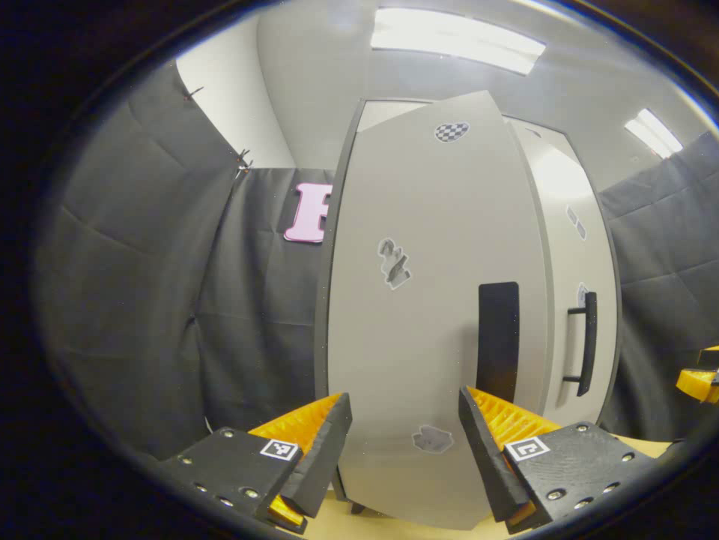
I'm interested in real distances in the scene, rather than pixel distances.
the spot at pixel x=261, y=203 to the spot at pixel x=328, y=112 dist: 162.3 cm
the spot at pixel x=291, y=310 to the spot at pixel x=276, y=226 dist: 45.6 cm
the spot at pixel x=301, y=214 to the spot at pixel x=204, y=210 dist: 49.1 cm
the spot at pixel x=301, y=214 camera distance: 112.7 cm
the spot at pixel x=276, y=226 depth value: 109.0 cm
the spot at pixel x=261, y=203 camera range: 112.1 cm
